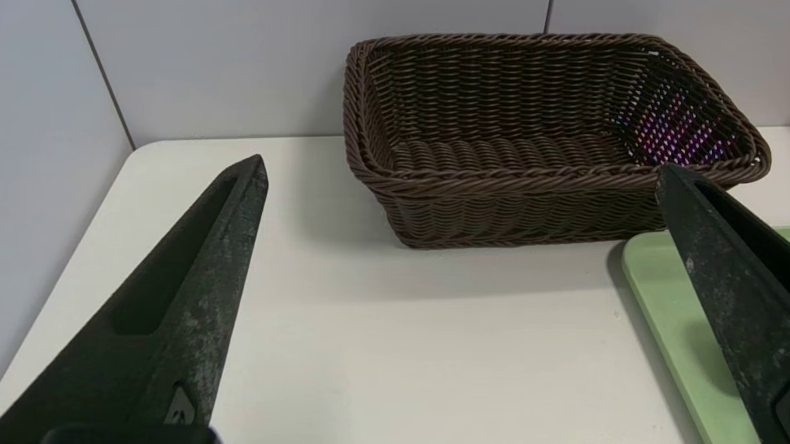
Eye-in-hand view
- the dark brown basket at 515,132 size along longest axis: 293 mm
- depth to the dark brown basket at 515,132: 519 mm
